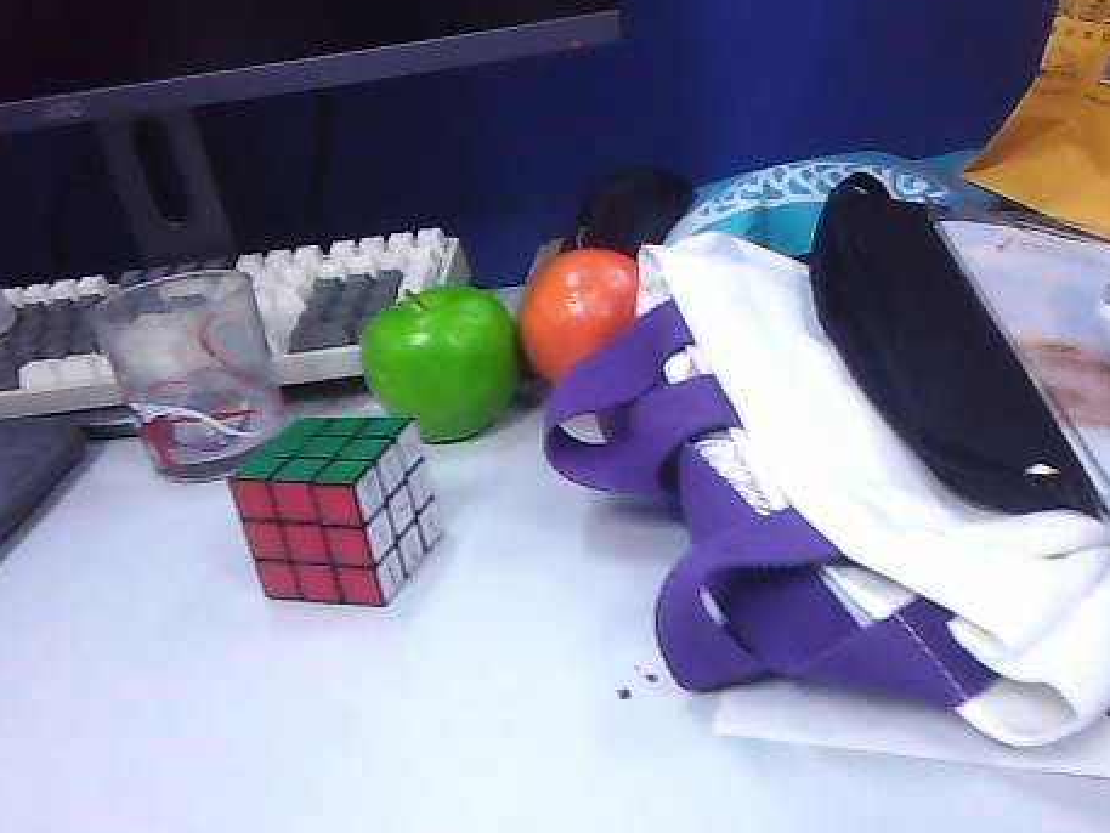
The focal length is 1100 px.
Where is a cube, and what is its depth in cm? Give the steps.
Location: (336, 501)
Opposite edges: (239, 511), (435, 511)
Size in the image = 435 - 239 = 196 px
Actual size ≈ 8.1 cm
Distance = focal length × actual size / size in the image = 1100 × 8.1 / 196 = 45.5 cm
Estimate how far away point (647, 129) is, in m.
0.719
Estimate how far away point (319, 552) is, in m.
0.442
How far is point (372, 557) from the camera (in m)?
0.436
